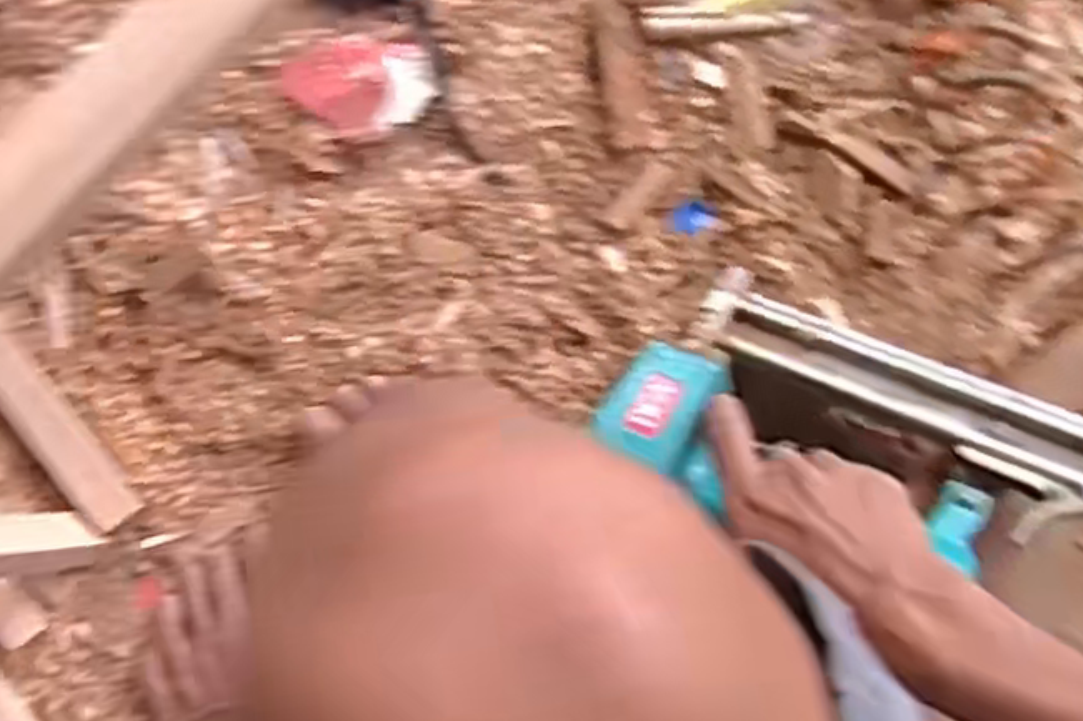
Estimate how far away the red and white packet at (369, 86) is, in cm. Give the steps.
Edges: (278, 86), (439, 86)
True size ≈ 8.8 cm
Size in the image = 439 - 278 = 161 px
Focal length ≈ 1140 px
Distance from the camera = focal length · true size / size in the image = 1140 · 8.8 / 161 = 62.3 cm
